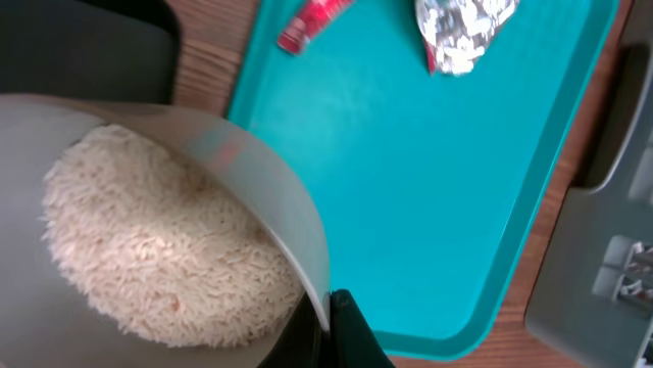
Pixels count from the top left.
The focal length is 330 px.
<question>How far away does point (121, 89) sit from the point where this was shot, in inches?</question>
<answer>about 9.1 inches</answer>
<question>What's the distance to point (142, 80) from the camera position, in inches?</question>
<answer>about 9.2 inches</answer>
<question>Range to point (48, 323), in inches?</question>
<answer>about 4.6 inches</answer>
<question>Would you say point (197, 134) sits under 6.3 inches away from the camera?</question>
<answer>yes</answer>
<question>hey which is further back, point (105, 238) or point (565, 273)</question>
<answer>point (565, 273)</answer>
